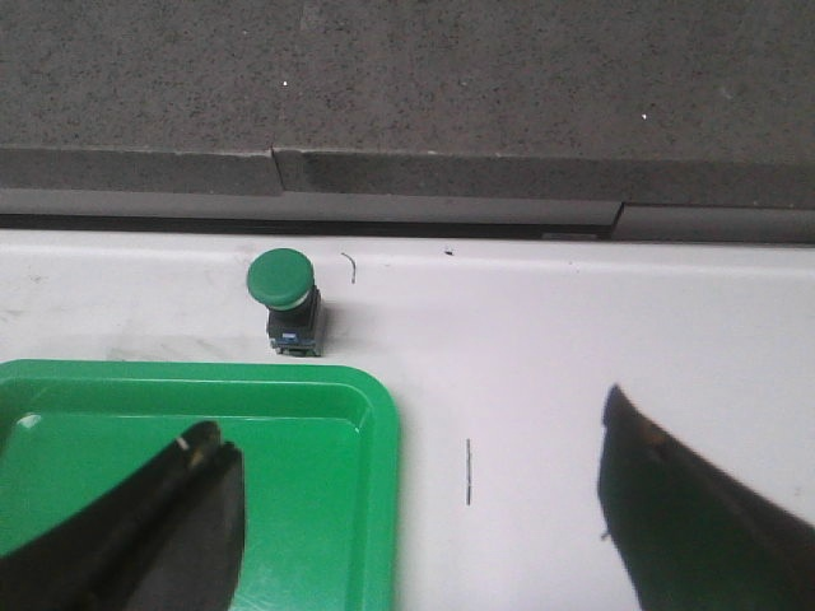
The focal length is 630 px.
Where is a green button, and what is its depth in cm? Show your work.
Pixel: (282, 274)
Endpoints: (264, 303), (296, 251)
Size in pixels = √((296 − 264)² + (303 − 251)²) = 61 px
True size ≈ 3.6 cm
Distance = focal length × true size ÷ size in pixels = 630 × 3.6 ÷ 61 = 37.2 cm
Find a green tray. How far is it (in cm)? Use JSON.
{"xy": [315, 427], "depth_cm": 38.2}
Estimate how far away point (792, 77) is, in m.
0.401
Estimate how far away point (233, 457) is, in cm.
11.2
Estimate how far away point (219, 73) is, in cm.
41.5
